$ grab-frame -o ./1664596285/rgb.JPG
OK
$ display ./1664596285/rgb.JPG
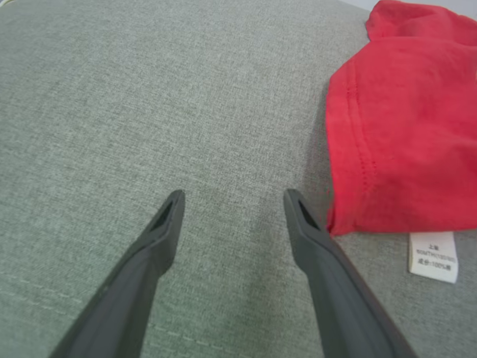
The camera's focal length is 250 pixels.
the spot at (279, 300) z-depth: 10.8 cm
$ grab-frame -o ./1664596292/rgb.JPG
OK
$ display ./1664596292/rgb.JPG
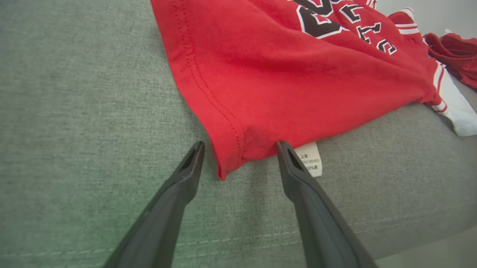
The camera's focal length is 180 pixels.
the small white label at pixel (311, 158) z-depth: 12.9 cm
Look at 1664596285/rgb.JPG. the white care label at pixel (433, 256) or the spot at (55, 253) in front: the spot at (55, 253)
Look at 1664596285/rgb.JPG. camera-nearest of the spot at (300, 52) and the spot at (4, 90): the spot at (4, 90)
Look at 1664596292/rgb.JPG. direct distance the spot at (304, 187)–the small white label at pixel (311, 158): 6.1 cm
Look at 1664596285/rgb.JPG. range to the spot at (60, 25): 16.1 cm
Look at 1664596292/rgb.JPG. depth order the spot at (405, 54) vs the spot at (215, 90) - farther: the spot at (405, 54)
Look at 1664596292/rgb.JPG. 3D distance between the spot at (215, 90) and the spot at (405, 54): 26.1 cm
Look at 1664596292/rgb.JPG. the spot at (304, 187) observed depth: 7.4 cm
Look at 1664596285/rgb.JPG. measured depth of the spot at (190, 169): 12.3 cm
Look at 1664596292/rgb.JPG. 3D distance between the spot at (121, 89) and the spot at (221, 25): 7.5 cm
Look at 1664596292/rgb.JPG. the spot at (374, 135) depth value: 15.4 cm
